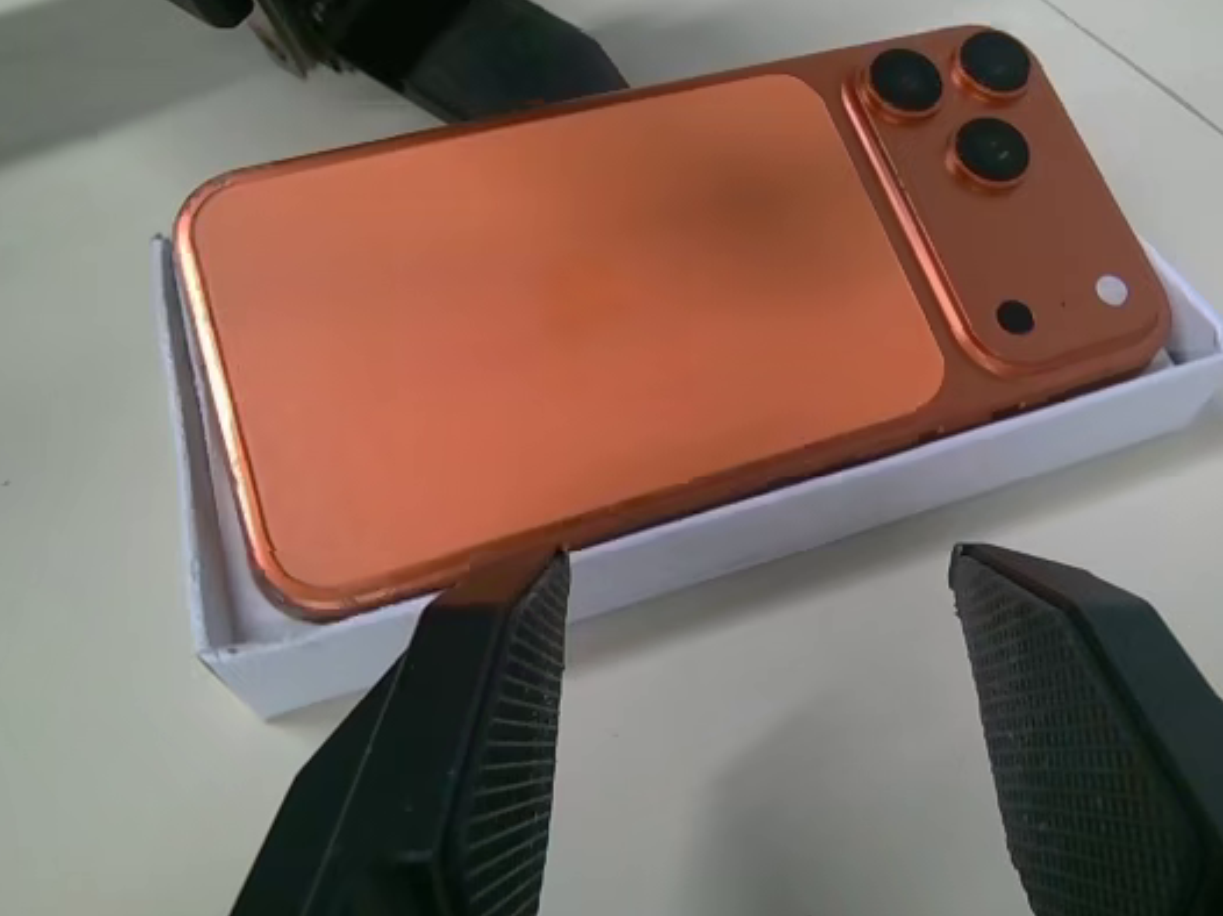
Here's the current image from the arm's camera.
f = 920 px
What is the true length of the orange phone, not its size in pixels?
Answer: End to end, the orange phone spans about 16.1 cm.
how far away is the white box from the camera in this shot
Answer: The depth of the white box is 12.8 cm.
